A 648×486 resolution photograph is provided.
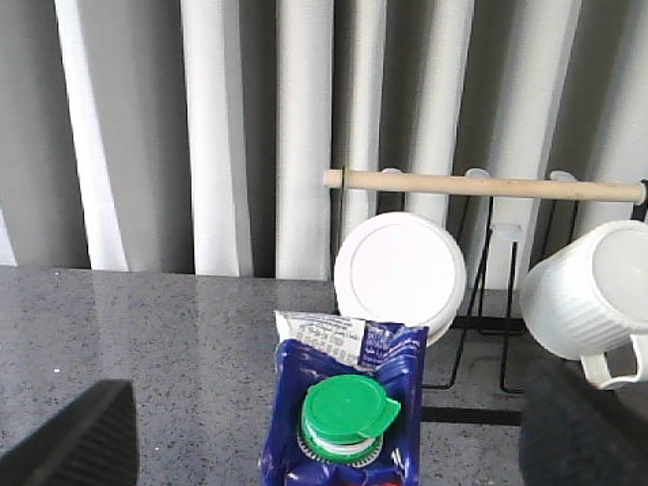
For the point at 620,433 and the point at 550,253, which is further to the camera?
the point at 550,253

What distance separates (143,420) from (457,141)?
37.3 cm

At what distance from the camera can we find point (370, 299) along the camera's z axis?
16.84 inches

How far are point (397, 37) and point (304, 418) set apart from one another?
43.0 centimetres

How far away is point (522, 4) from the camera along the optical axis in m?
0.561

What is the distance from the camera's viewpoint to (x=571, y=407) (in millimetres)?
91

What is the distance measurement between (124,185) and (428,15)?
12.64 inches

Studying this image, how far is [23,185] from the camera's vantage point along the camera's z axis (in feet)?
2.179

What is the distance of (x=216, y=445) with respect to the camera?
18.97 inches

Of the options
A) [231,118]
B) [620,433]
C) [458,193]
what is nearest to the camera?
[620,433]

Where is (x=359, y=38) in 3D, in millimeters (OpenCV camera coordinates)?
(30, -171, 558)

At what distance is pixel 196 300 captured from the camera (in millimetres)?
651

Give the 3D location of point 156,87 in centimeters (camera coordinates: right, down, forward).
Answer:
(-15.4, -14.3, 62.3)

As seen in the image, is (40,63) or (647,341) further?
(40,63)

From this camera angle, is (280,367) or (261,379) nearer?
(280,367)

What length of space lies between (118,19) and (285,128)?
0.550 ft

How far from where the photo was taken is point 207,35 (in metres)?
0.569

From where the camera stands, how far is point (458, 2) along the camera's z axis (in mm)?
543

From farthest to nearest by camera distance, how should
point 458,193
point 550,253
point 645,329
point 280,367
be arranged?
point 550,253 > point 458,193 > point 645,329 > point 280,367

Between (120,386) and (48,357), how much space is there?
0.512m

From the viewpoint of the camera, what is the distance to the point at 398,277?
0.428 meters

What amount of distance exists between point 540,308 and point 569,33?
0.242 m

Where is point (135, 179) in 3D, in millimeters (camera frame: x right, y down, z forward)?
(-181, -61, 648)
